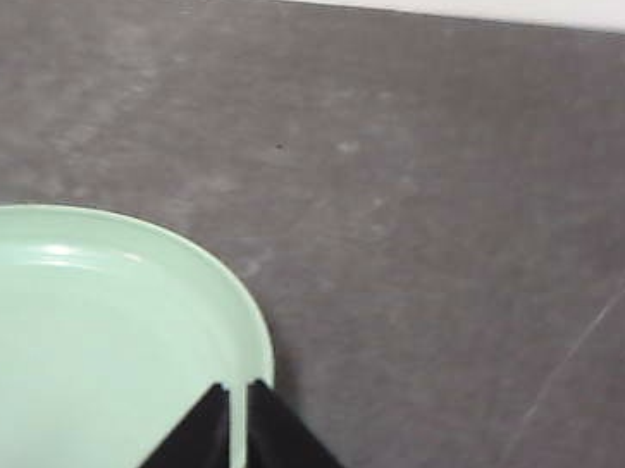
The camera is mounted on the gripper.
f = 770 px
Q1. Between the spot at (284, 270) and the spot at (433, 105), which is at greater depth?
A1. the spot at (433, 105)

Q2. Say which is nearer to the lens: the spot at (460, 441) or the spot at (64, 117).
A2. the spot at (460, 441)

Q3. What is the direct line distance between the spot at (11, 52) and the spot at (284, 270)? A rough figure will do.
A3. approximately 327 mm

